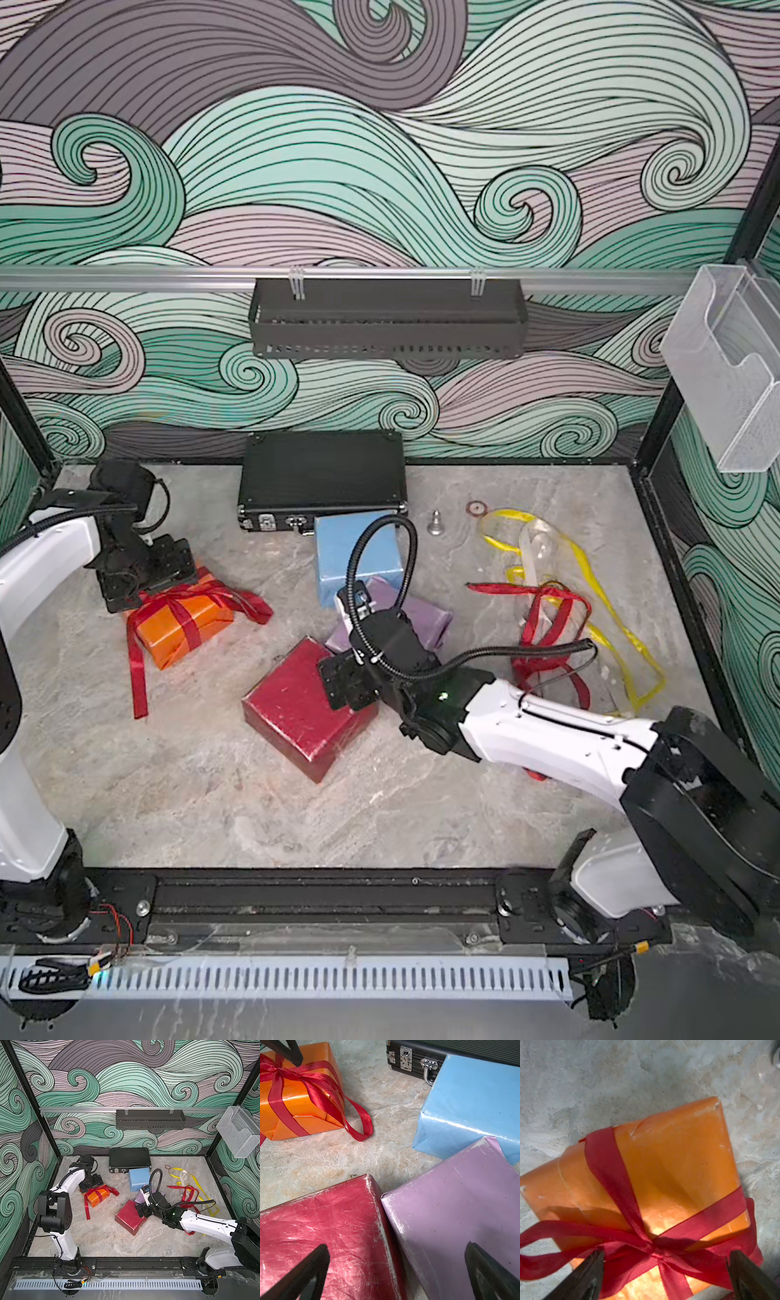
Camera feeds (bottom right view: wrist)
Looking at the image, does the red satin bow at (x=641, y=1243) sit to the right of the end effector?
No.

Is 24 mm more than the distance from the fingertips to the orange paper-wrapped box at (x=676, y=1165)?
No.

